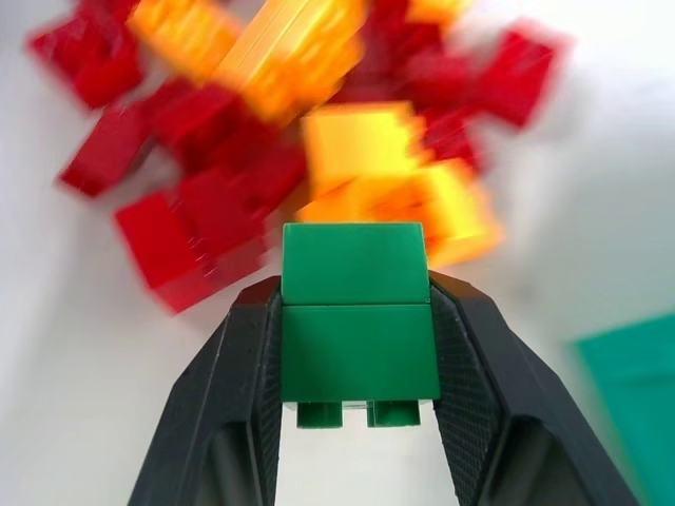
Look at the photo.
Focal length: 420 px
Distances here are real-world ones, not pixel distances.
How much is the distance from the point at column 161, row 251 to the point at column 439, row 49?
Answer: Roughly 153 millimeters.
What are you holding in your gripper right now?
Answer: I'm holding a green toy block between my two black fingers.
Does the point at column 270, row 288 sit beyond the 200 millimeters mark from the camera? Yes or no?
Answer: no
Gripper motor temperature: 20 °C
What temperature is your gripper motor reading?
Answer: 20 °C
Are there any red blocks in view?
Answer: Yes, there are several red blocks in view.
Is it the case that the green block near column 355, row 323 is closer to the camera than the point at column 194, row 54? Yes or no?
Answer: yes
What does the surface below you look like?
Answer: A plain white surface
